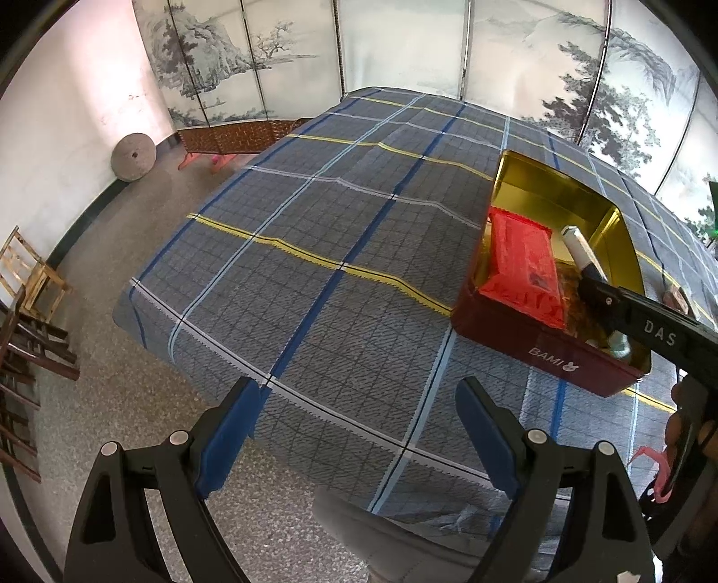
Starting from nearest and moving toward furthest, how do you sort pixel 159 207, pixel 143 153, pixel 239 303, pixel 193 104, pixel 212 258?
pixel 239 303
pixel 212 258
pixel 193 104
pixel 159 207
pixel 143 153

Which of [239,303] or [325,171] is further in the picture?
[325,171]

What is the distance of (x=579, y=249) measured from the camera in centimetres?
16.9

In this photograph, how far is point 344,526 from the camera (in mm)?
273

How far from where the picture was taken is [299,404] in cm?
17.1

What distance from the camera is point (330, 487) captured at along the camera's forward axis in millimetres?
152

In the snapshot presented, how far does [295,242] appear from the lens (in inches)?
9.82

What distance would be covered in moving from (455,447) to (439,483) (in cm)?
2.5

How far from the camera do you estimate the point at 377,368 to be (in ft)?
0.591

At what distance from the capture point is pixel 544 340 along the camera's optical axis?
14.9 cm

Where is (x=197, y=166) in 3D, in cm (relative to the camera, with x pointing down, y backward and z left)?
(-105.2, -165.4, 121.9)

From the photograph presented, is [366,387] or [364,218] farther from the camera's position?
[364,218]

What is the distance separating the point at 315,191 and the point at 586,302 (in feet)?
0.945

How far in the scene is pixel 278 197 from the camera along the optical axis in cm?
29.1

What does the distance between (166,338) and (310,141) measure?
340 millimetres

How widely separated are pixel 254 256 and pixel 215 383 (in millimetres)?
121

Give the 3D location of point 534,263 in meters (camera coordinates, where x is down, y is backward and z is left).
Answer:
(-0.028, -0.158, -0.120)
